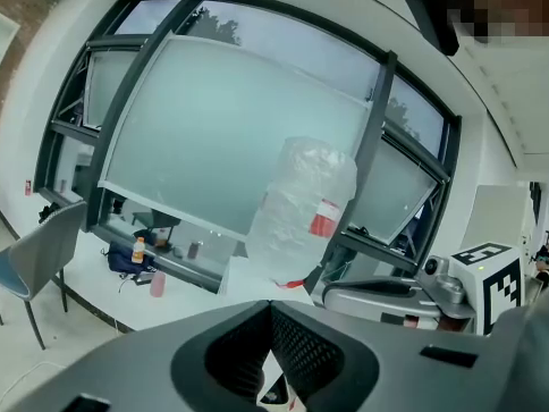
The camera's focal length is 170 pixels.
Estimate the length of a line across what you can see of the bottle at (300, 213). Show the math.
Actual size ~ 42.3 cm
Endpoints: (273, 281), (329, 145)
Size in the image = sqrt((329 - 273)**2 + (281 - 145)**2) = 147 px
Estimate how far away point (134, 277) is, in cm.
81.3
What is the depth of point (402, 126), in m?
1.056
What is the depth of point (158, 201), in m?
1.018
